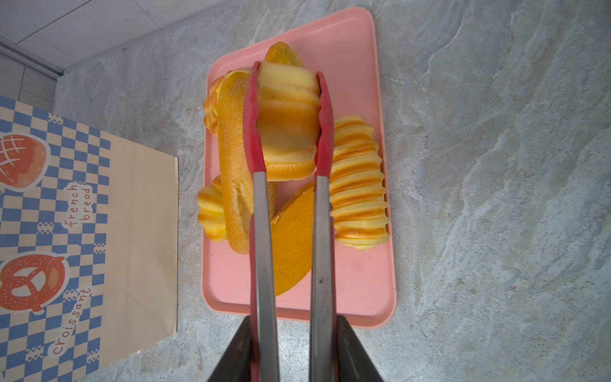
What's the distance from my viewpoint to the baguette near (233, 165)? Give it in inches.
8.6 inches
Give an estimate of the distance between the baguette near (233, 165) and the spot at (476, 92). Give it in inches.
10.8 inches
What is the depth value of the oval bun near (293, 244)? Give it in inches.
9.4 inches
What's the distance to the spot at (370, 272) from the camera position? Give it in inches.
9.9 inches
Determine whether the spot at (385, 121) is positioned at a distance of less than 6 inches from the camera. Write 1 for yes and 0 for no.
0
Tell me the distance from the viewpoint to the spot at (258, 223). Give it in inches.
3.9 inches
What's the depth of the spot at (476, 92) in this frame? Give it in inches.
9.3 inches
